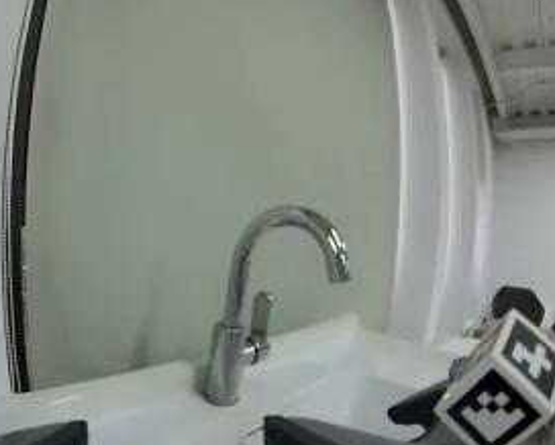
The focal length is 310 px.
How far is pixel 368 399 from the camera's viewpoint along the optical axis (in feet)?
1.76

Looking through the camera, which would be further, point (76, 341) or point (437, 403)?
point (76, 341)

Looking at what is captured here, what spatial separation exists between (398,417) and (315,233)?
24.3 centimetres

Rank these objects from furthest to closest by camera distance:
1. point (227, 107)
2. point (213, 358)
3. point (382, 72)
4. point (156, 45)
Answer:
point (382, 72)
point (227, 107)
point (156, 45)
point (213, 358)

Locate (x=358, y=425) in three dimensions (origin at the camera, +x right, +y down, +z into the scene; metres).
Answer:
(0.172, 0.366, 0.517)

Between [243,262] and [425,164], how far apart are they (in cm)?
138.3

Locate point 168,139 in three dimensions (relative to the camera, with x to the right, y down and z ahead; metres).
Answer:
(-0.187, -0.154, 0.526)

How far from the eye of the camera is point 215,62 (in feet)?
2.03

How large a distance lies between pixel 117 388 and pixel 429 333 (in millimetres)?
1550

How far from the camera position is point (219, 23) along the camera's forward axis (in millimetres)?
635

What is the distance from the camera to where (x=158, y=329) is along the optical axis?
494 millimetres

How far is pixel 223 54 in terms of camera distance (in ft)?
2.10

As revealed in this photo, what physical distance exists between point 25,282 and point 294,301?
0.64 meters

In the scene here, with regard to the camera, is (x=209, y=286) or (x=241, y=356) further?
(x=209, y=286)

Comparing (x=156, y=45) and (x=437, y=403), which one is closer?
(x=437, y=403)

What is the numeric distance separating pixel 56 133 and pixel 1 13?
195 mm

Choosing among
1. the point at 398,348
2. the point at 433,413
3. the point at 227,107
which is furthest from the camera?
the point at 398,348

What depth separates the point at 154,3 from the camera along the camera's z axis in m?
0.51

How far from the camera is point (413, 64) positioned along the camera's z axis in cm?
153.6

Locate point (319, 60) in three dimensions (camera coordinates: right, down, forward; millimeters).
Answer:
(145, -494, 946)

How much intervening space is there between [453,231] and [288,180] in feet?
5.05

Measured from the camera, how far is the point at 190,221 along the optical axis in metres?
0.56

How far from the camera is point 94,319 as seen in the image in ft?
1.33
